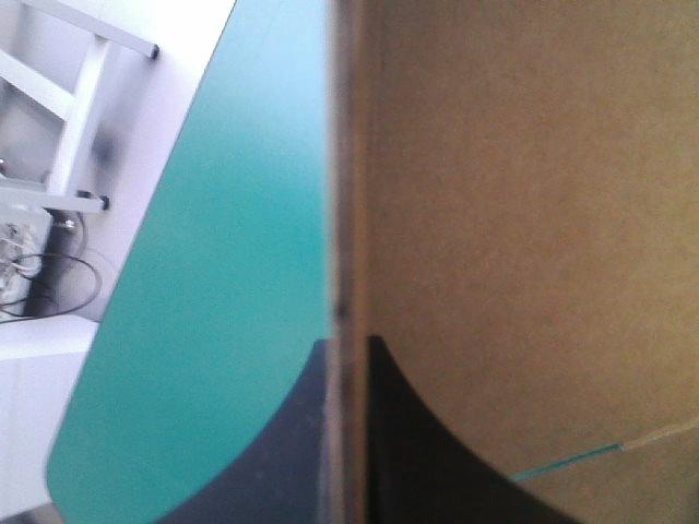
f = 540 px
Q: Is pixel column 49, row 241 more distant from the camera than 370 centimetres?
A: No.
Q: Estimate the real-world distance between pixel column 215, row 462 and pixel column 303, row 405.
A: 45 centimetres.
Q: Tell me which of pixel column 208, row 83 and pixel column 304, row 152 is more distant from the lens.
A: Pixel column 208, row 83.
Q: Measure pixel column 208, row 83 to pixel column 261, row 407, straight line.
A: 30 centimetres.
